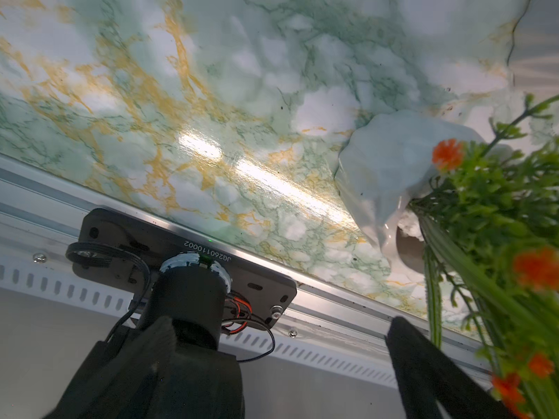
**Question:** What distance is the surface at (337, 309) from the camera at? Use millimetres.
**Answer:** 285 millimetres, roughly.

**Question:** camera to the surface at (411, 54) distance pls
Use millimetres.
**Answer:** 161 millimetres, roughly.

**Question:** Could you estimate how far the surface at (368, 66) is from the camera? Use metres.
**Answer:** I'd estimate 0.162 metres.

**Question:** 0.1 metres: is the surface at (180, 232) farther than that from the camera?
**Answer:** yes

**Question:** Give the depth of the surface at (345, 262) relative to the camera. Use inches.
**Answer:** About 9.9 inches from the camera.

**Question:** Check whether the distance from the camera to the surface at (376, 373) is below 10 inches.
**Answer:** no

